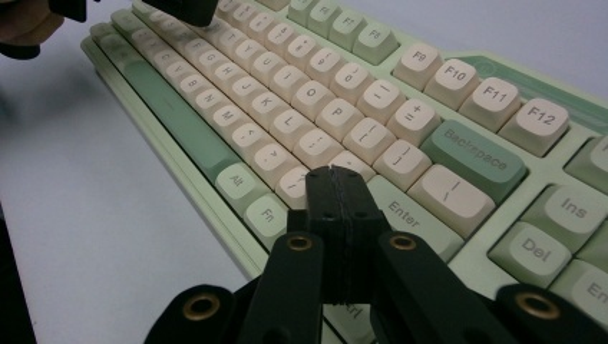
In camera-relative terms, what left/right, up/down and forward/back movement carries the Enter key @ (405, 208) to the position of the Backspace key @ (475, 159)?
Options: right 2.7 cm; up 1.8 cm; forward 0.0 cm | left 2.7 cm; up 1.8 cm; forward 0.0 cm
right 2.7 cm; up 1.8 cm; forward 0.0 cm
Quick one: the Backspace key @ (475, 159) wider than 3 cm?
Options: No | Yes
No
